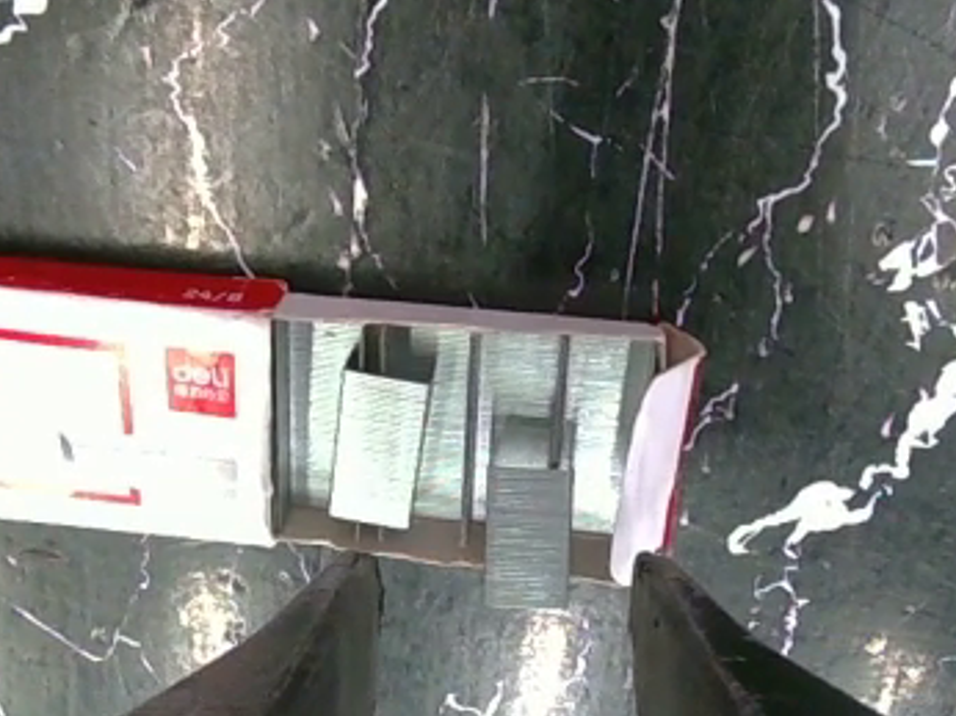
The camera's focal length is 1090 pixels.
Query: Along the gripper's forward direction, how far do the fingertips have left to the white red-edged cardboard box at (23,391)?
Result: About 0.024 m.
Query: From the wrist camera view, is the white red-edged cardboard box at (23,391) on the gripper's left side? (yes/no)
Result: yes
